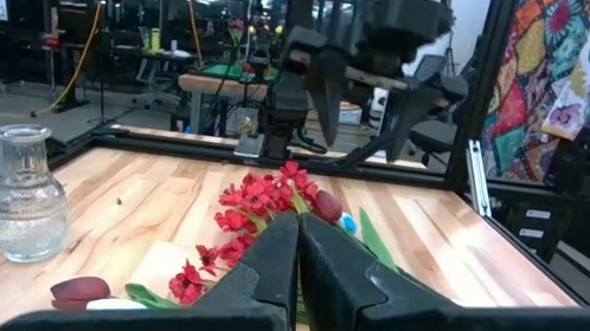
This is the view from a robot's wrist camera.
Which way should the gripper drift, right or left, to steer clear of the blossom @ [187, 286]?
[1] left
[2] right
[2]
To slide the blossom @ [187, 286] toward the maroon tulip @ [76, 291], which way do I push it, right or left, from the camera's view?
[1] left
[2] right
[1]
